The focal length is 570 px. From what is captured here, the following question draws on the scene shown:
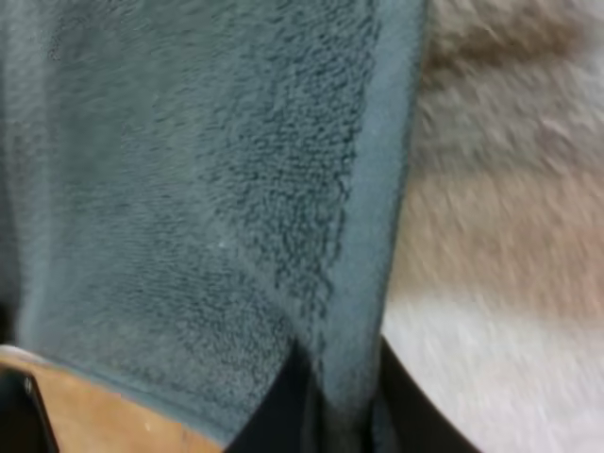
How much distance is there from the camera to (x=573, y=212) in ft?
0.528

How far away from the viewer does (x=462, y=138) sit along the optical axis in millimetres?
173

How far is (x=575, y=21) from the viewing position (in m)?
0.146

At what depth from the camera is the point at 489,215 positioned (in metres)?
0.176

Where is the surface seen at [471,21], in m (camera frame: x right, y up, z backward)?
(0.045, 0.059, -0.161)

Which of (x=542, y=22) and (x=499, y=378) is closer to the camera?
(x=542, y=22)

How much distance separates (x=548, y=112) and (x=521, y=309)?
2.39 inches

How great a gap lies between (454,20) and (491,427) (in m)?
0.134

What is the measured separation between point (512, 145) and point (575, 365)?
0.228 ft

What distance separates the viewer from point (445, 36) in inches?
6.54

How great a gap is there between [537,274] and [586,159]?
3.7 cm

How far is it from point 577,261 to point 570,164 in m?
0.028

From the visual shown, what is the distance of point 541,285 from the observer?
173mm

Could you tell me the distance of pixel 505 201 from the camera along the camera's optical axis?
17.1cm

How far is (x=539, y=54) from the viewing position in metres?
0.153

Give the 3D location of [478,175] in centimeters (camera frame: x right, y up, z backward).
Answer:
(5.1, 1.8, -17.4)

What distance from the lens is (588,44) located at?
0.478 feet

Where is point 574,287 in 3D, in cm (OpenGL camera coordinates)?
(7.7, -1.5, -16.8)

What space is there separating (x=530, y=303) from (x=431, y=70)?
0.252 ft
